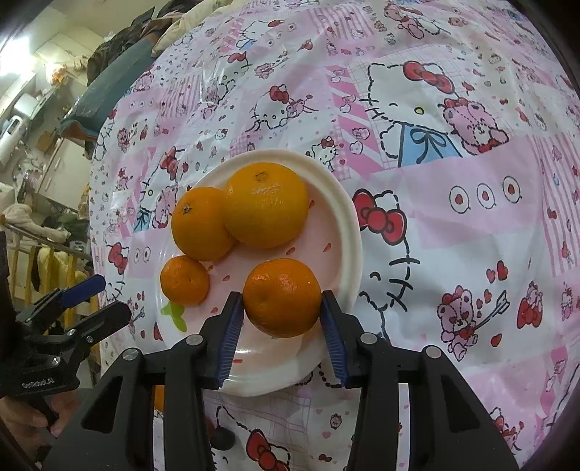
(1) Give me the range from the camera to point (x=210, y=397).
1. 15.9 centimeters
2. 26.9 centimeters
Solution: 1
(2) What's the range from the camera to point (x=426, y=125)?
1. 26.9 centimeters
2. 12.8 centimeters
3. 56.8 centimeters
Solution: 2
(3) How much more depth does point (x=176, y=74) have than point (x=282, y=206)?
1. 20.1 centimeters
2. 11.9 centimeters
Solution: 1
(4) How far is it from point (x=282, y=206) over to point (x=210, y=397)?
1. 17.7 centimeters
2. 26.2 centimeters
3. 38.6 centimeters
4. 12.0 centimeters
Solution: 1
(5) Is point (x=253, y=265) more remote from the camera than point (x=353, y=383)?
1. Yes
2. No
Solution: 1
(6) What's the depth to point (x=338, y=101)?
1. 17.9 centimeters
2. 28.2 centimeters
Solution: 1
